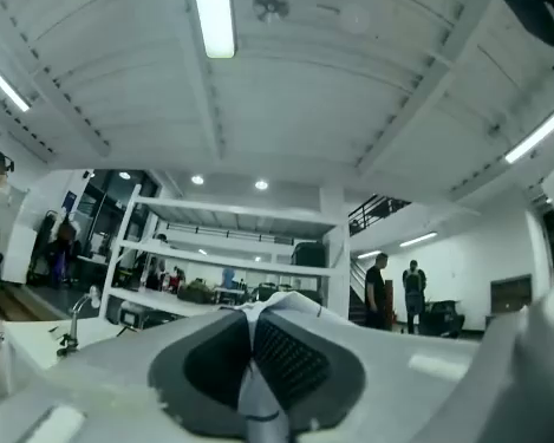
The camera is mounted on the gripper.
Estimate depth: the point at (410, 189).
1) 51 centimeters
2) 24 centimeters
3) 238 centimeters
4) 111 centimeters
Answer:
3
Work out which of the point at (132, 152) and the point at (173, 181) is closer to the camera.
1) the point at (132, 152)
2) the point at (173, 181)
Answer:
1
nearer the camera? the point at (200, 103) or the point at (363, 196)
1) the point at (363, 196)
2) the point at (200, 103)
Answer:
2
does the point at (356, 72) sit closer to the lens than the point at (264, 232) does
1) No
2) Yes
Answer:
2
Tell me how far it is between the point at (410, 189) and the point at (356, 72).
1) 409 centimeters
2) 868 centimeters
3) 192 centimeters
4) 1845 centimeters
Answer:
3
